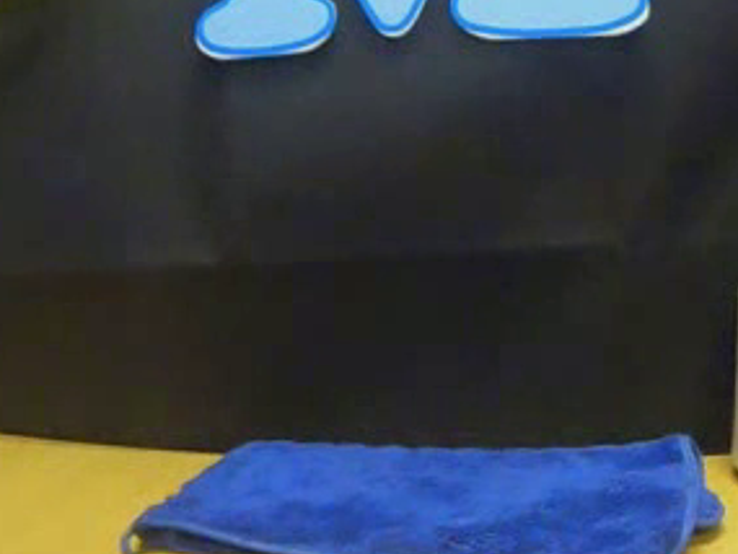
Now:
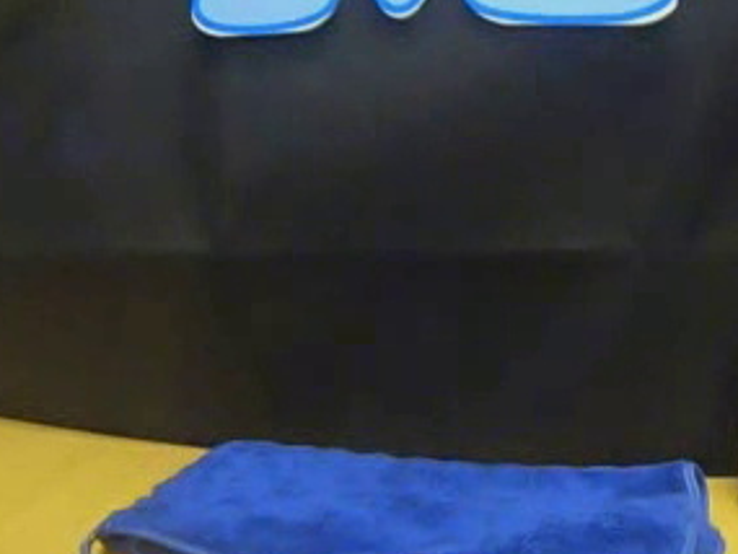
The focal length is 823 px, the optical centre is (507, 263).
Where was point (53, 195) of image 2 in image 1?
[66, 214]
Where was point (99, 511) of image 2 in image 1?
[133, 508]
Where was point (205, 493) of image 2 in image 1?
[232, 486]
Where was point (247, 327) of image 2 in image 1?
[259, 332]
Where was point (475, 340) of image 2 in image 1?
[476, 334]
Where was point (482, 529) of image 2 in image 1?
[499, 501]
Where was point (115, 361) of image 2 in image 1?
[131, 371]
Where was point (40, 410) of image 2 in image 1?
[57, 423]
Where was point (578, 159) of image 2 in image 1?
[564, 161]
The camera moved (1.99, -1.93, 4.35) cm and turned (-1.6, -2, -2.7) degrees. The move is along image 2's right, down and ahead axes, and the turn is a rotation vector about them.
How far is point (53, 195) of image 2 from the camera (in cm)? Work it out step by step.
Match in image 1: (66, 214)
Lens distortion: too large to triangulate
Depth by eye: about 59.7 cm
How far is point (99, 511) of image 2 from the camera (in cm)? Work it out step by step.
Match in image 1: (133, 508)
Lens distortion: too large to triangulate
Depth by eye: about 49.9 cm
